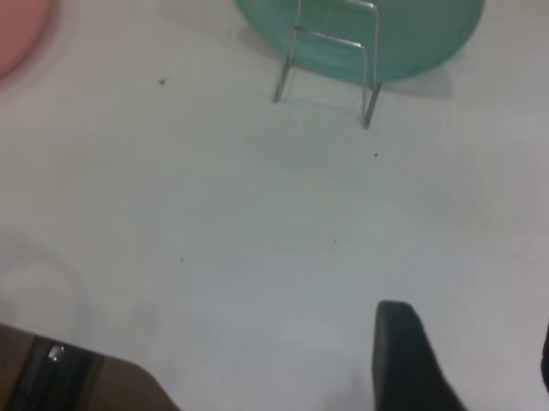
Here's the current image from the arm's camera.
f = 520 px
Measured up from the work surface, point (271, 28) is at 34 mm.
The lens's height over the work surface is 414 mm.
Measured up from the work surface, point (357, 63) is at 16 mm.
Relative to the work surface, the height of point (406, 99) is 0 mm.
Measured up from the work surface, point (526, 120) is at 0 mm.
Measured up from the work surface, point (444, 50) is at 64 mm.
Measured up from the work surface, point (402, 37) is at 49 mm.
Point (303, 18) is 43 mm above the work surface.
